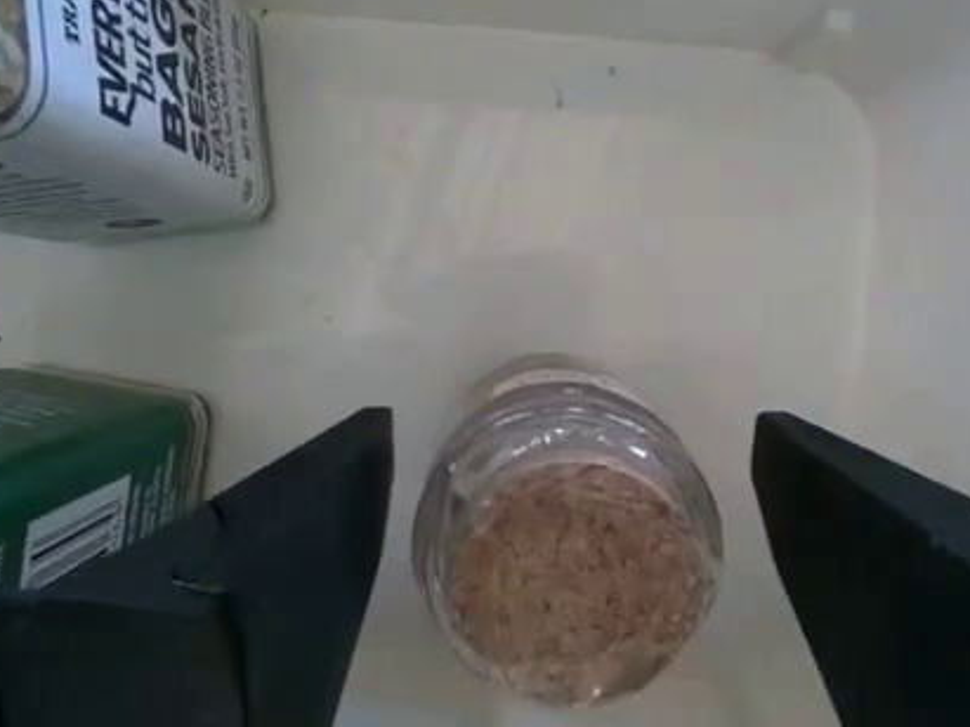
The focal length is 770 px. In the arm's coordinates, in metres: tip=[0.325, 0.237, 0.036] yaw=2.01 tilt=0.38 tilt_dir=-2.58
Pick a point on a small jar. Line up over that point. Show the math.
Small jar: pixel (569, 534)
Going straight down, the gripper lands at: (570, 442)
Offset right in the image ≈ -0.001 m
Offset up in the image ≈ -0.007 m
Image right, in the arm's axes = (cos(yaw), sin(yaw)) = (cos(2.01), sin(2.01)) = (-0.425, 0.905)
Image up, in the arm's axes = (-sin(yaw), cos(yaw)) = (-0.905, -0.425)
Move = offset right × image right + offset up × image up = -0.001 × (-0.425, 0.905) + (-0.007) × (-0.905, -0.425) = (0.007, 0.002) m
New position = tip + move = (0.325, 0.237) + (0.007, 0.002) = (0.332, 0.239) m
Length of the move = √(0.007² + 0.002²) = 0.007 m
Lined up before moving (within 0.02 m)? 0.007 < 0.02, so yes
